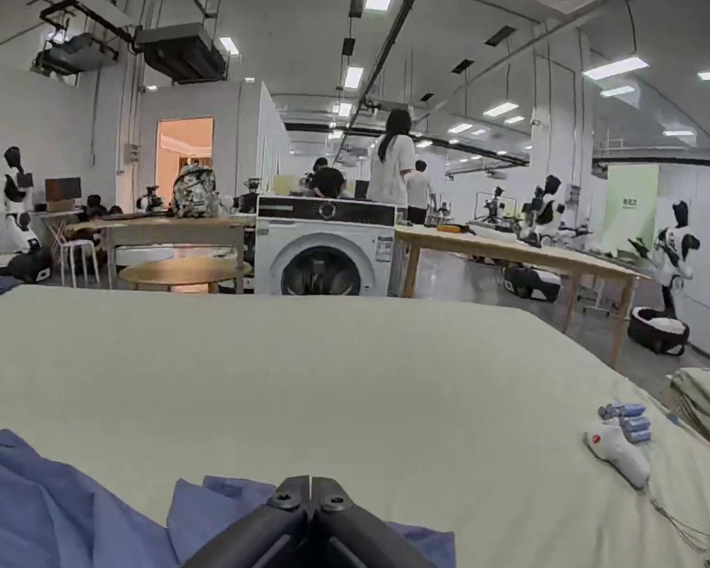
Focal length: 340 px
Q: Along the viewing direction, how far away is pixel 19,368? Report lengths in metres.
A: 0.377
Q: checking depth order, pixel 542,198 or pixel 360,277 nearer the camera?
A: pixel 360,277
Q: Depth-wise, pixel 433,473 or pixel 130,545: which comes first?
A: pixel 130,545
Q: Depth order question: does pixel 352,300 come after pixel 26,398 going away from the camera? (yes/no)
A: yes
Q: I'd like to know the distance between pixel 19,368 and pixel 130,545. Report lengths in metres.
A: 0.438
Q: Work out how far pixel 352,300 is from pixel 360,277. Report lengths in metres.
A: 0.526
